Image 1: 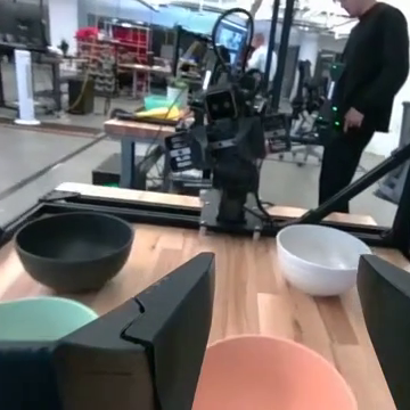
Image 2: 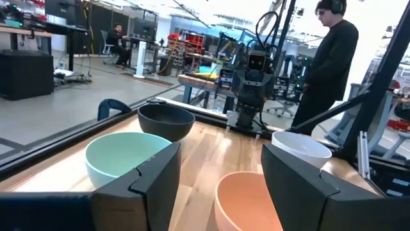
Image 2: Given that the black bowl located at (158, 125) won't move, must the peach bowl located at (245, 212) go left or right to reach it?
left
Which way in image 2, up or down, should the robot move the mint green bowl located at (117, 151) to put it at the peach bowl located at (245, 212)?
down
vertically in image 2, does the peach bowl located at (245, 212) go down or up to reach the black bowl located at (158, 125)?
up
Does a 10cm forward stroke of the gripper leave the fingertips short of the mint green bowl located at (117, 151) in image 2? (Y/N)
Y.
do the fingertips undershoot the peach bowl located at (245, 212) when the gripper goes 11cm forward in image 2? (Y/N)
Y.
